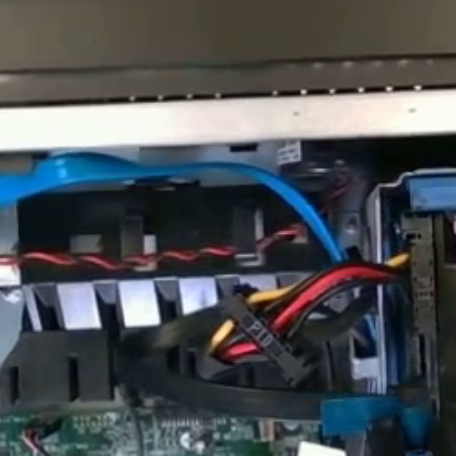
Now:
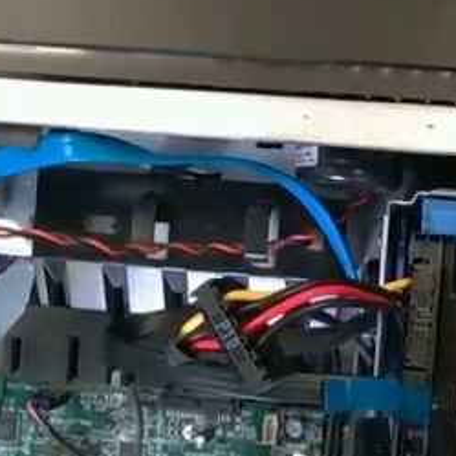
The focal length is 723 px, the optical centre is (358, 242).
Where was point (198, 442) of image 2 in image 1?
[198, 448]
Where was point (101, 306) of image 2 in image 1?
[96, 325]
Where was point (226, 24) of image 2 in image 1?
[208, 35]
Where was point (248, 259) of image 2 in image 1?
[238, 259]
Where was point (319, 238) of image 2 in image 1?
[303, 231]
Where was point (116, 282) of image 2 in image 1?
[109, 299]
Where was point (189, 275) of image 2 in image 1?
[181, 283]
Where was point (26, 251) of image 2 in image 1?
[13, 280]
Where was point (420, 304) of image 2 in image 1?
[421, 275]
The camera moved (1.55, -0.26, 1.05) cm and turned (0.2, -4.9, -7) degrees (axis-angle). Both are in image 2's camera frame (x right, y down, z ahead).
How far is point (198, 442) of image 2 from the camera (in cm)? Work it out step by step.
Same point in image 1: (198, 448)
Lens distortion: small
With the camera's turn undone = (198, 448) rotated by (-0.2, 4.9, 7) degrees = (238, 430)
Parallax in x = 238 - 198 = 40 px
Pixels from centre = 238 - 358 = -120 px
Depth = (focal length * move right - pixels from centre * move ahead) / parallax = (723 * 1.55 - (-120) * 1.05) / 40 = (1120.65 - (-126)) / 40 = 1246.65 / 40 = 31.2 cm
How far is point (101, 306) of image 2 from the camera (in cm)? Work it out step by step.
Same point in image 1: (96, 325)
Lens distortion: small
With the camera's turn undone = (96, 325) rotated by (-0.2, 4.9, 7) degrees = (156, 297)
Parallax in x = 156 - 101 = 55 px
Pixels from centre = 156 - 358 = -202 px
Depth = (focal length * move right - pixels from centre * move ahead) / parallax = (723 * 1.55 - (-202) * 1.05) / 55 = (1120.65 - (-212.1)) / 55 = 1332.75 / 55 = 24.2 cm
